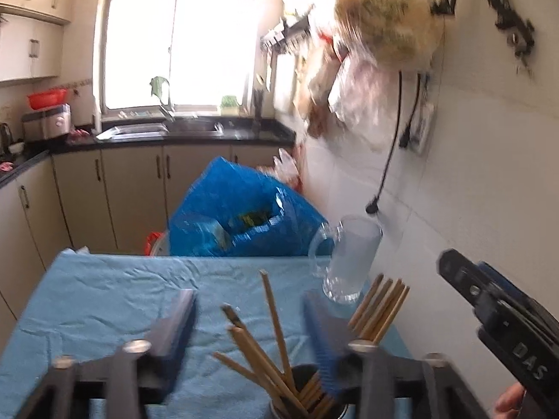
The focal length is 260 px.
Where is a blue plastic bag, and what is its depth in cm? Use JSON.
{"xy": [235, 210], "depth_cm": 81.5}
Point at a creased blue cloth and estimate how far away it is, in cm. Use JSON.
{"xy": [93, 303], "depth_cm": 40.2}
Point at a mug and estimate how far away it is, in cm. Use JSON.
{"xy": [358, 236], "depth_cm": 40.4}
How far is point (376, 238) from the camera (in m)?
0.402
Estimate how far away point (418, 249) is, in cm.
49.9
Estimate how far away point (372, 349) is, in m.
0.080
